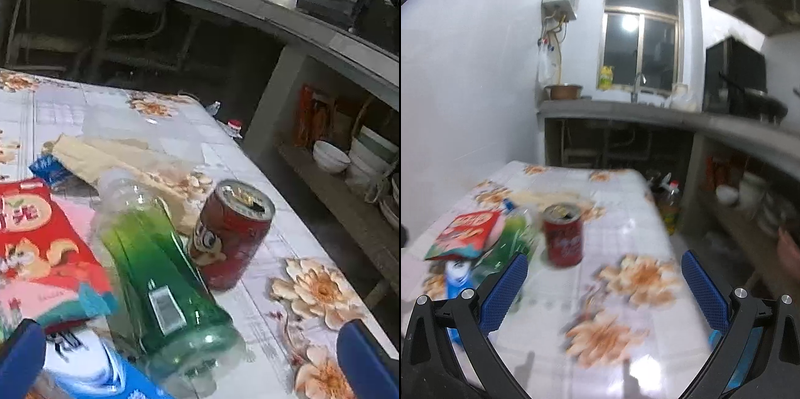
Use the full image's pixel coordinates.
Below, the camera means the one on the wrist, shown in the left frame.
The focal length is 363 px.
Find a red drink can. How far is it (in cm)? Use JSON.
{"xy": [231, 230], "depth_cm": 30.3}
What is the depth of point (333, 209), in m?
0.975
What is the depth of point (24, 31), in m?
1.277
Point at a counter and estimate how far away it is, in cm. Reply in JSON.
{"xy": [363, 48], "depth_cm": 75.6}
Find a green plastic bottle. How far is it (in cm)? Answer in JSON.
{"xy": [158, 283], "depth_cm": 24.6}
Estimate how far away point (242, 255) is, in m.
0.320
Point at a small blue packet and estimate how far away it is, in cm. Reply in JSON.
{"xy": [49, 168], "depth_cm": 36.0}
